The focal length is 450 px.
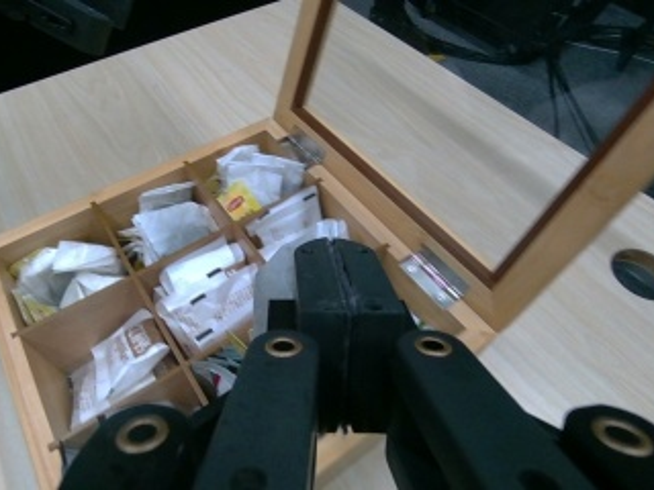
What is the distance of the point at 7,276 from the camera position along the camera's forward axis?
0.875ft

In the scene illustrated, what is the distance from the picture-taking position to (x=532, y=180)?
0.233 metres

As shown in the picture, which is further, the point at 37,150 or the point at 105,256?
the point at 37,150

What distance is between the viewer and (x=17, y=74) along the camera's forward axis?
2.350ft

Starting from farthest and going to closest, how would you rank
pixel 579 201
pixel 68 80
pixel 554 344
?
1. pixel 68 80
2. pixel 554 344
3. pixel 579 201

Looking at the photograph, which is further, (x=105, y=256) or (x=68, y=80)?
(x=68, y=80)

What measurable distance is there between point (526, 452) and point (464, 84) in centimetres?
23.7

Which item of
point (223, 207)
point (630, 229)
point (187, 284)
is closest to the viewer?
point (187, 284)

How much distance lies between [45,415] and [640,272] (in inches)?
17.13

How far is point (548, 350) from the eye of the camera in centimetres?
33.0

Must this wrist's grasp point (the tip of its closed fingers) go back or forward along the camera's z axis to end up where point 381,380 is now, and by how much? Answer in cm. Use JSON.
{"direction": "back", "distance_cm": 3.1}

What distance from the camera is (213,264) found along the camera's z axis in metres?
0.278

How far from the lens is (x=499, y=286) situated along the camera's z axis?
246 millimetres

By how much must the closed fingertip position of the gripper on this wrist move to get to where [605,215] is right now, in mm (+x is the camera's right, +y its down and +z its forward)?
(120, -19, 87)

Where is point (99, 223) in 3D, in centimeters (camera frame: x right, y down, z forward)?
(-15.8, -1.5, 29.5)

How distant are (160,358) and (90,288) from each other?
0.246ft

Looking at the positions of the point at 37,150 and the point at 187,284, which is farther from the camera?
the point at 37,150

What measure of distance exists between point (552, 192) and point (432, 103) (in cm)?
8.5

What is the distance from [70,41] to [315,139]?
0.546ft

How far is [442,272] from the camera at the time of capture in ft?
0.884

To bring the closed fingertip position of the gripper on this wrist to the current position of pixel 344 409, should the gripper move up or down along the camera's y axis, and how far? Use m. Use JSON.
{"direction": "down", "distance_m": 0.024}

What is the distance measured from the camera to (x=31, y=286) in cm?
27.5

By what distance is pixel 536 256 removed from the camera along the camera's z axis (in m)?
0.227

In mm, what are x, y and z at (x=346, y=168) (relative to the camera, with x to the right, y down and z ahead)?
(13, -52, 307)

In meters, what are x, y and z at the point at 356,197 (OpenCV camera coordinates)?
(0.019, -0.033, 0.305)

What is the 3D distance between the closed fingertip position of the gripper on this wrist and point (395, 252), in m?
0.172

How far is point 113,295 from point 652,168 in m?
0.271
